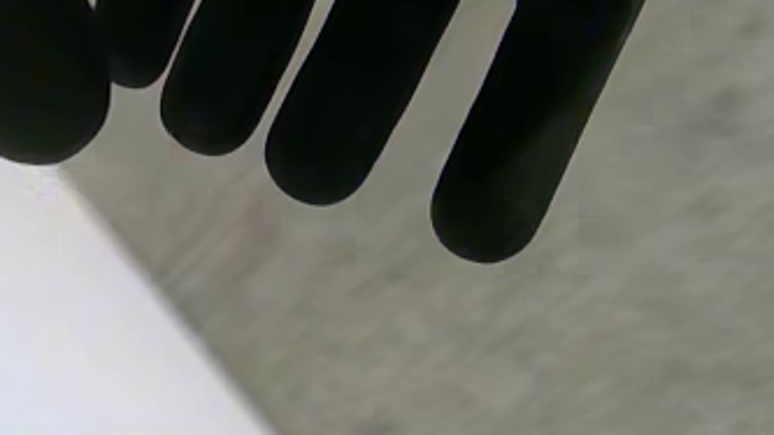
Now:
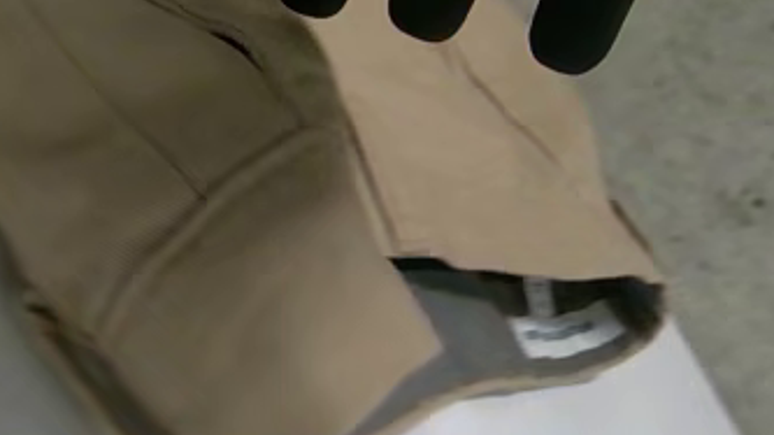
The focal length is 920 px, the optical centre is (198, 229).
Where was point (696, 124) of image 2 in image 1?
[327, 370]
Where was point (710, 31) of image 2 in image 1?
[318, 296]
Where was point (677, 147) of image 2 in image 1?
[319, 391]
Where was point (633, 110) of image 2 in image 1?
[281, 365]
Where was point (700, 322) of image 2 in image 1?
out of view
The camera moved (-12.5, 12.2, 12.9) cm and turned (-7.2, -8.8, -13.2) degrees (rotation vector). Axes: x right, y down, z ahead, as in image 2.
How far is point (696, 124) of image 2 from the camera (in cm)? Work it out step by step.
Match in image 1: (327, 370)
Lens distortion: small
Without the rotation = (327, 370) rotated by (7.2, 8.8, 13.2) degrees = (448, 299)
Parallax in x = 448 - 696 = -248 px
Pixels from centre = 448 - 198 = 250 px
Depth = (focal length × move right - pixels from centre × move ahead) / parallax = (920 × (-12.5) - 250 × 12.9) / (-248) = (-11500 - 3225) / (-248) = -14725 / (-248) = 59.4 cm
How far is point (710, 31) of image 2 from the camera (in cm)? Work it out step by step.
Match in image 1: (318, 296)
Lens distortion: small
Without the rotation = (318, 296) rotated by (7.2, 8.8, 13.2) degrees = (458, 224)
Parallax in x = 458 - 710 = -252 px
Pixels from centre = 458 - 198 = 260 px
Depth = (focal length × move right - pixels from centre × move ahead) / parallax = (920 × (-12.5) - 260 × 12.9) / (-252) = (-11500 - 3354) / (-252) = -14854 / (-252) = 58.9 cm
